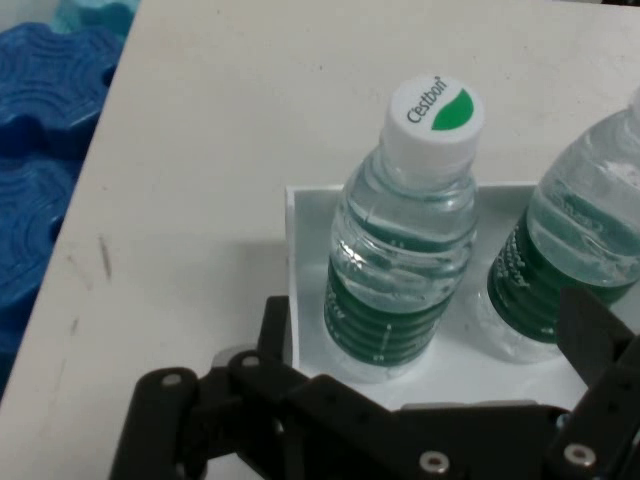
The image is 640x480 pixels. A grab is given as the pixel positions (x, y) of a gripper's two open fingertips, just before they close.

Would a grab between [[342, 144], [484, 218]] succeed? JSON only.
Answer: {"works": true}

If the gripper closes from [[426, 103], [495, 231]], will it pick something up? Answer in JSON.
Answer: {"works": true}

